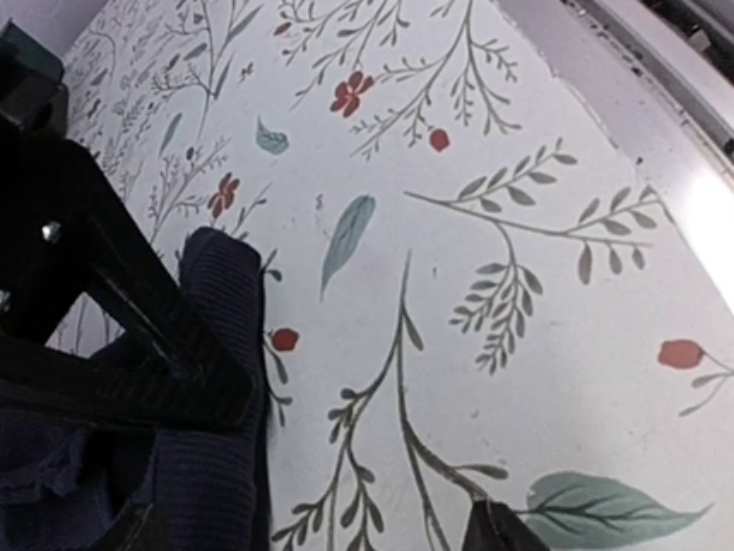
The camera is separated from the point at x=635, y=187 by 4.5 inches.
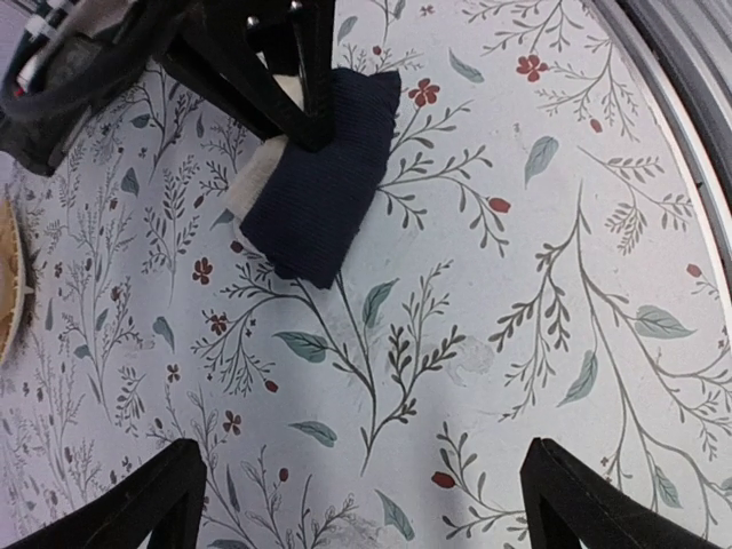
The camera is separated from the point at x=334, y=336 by 7.6 inches.
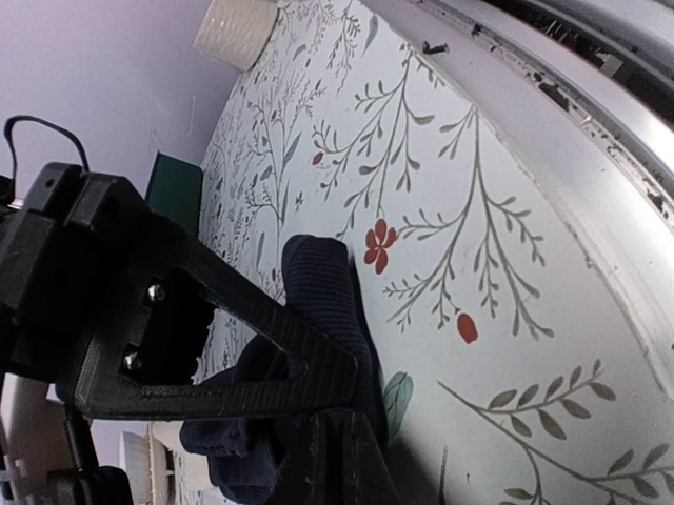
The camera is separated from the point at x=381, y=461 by 2.7 inches.
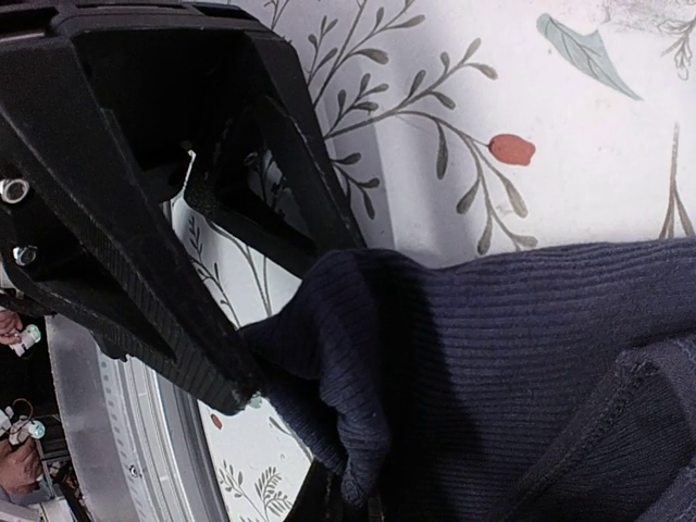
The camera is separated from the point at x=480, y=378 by 3.0 inches.
